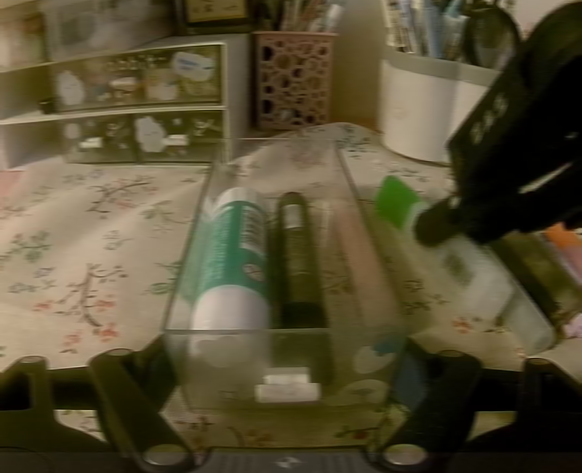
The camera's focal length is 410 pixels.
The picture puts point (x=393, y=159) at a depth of 13.0 inches.
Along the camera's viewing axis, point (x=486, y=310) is 6.6 inches out.
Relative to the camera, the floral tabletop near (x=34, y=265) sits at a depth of 7.7 inches.
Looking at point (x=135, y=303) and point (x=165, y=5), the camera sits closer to point (x=135, y=303).
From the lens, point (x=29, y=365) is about 3.1 inches away.
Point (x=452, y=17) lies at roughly 10.2 inches from the camera.
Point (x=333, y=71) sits 16.0 inches from the camera.
